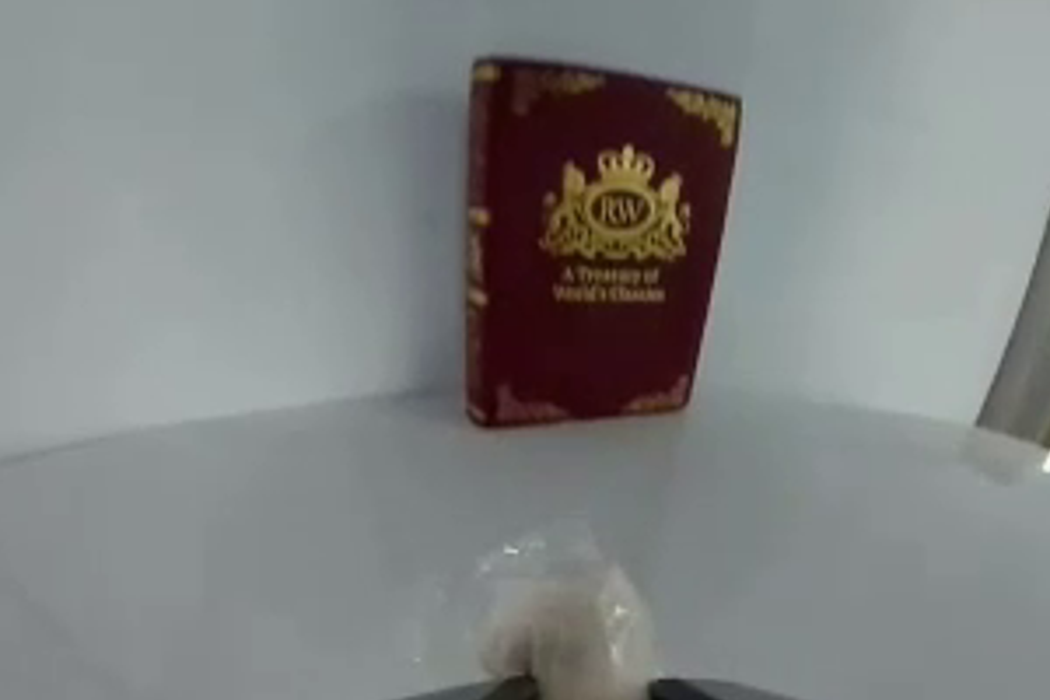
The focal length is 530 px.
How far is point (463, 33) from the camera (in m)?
0.275
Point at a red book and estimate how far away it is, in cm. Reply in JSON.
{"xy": [600, 173], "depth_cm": 28.5}
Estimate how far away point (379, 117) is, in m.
0.279
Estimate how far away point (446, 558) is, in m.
0.242
